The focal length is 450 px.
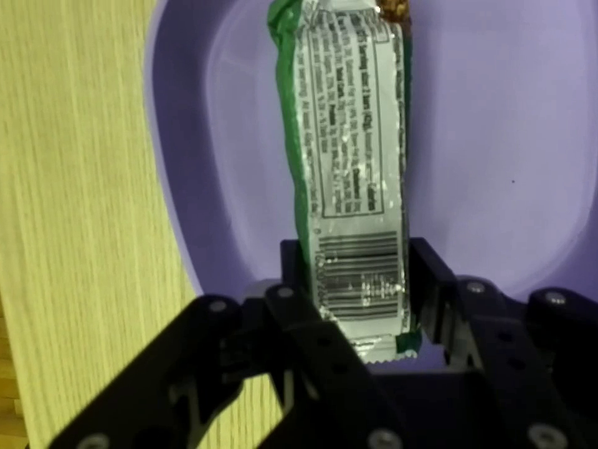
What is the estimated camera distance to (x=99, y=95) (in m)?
0.192

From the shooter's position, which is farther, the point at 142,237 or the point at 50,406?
the point at 50,406

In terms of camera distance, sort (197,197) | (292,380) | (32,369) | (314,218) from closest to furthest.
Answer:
(292,380)
(314,218)
(197,197)
(32,369)

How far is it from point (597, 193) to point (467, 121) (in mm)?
61

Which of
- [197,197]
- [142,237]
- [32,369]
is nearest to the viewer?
[197,197]

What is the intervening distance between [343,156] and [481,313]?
6.2 centimetres

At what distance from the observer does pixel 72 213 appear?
0.209 m

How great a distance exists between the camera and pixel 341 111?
0.142m

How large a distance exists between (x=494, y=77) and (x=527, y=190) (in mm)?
48

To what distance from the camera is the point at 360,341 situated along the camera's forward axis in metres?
0.158

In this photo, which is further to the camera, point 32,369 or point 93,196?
point 32,369

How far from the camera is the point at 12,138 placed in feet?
0.652

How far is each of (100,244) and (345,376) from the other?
0.166m

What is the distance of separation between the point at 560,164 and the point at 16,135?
0.234 meters

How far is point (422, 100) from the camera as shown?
0.607 ft

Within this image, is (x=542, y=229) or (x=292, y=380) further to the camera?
(x=542, y=229)

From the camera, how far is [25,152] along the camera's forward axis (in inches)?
7.89

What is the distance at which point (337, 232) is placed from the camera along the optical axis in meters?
0.151

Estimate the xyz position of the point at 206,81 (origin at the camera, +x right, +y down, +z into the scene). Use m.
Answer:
(-0.038, -0.059, 0.185)

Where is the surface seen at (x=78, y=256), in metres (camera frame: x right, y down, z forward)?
(-0.107, 0.016, 0.215)

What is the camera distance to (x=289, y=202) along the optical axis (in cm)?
20.1

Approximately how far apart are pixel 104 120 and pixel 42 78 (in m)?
0.031

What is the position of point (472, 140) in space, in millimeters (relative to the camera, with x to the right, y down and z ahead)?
(70, -34, 189)
